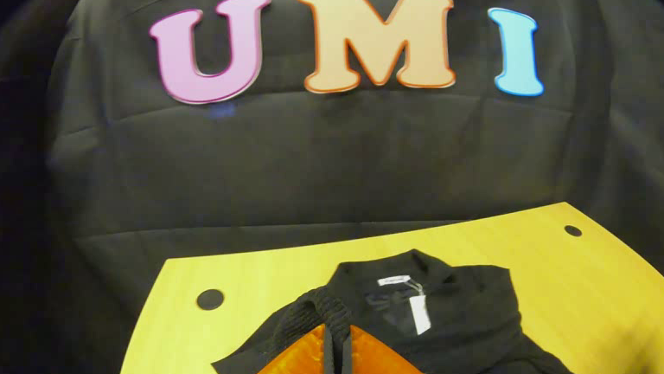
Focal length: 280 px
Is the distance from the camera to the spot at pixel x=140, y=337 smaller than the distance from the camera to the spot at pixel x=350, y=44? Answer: Yes.
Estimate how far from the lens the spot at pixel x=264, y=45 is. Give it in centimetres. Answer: Roughly 49.6 centimeters.
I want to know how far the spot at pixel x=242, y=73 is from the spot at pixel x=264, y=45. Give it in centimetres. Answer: Roughly 8.3 centimeters.
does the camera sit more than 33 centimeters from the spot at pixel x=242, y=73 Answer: Yes.
